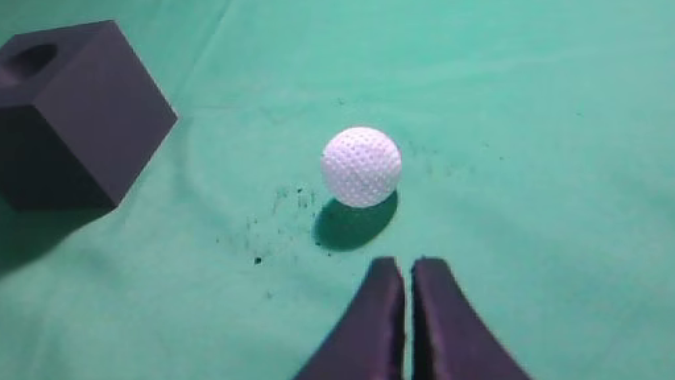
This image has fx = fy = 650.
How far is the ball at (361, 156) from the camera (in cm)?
30.9
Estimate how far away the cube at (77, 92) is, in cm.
38.7
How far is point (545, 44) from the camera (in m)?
0.384
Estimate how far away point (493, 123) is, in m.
0.343
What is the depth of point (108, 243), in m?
0.356
